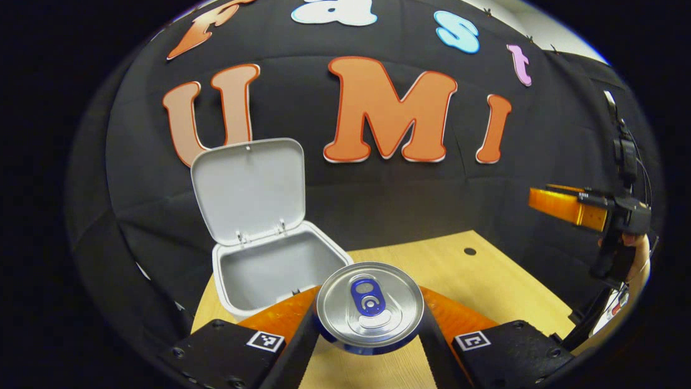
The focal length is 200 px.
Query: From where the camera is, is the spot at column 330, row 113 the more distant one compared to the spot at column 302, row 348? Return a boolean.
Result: True
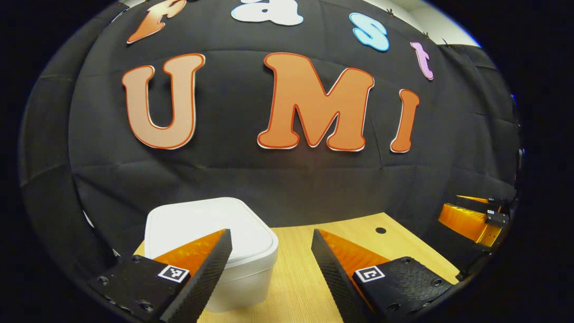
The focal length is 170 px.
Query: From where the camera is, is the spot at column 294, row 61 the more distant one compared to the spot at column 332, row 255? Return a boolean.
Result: True
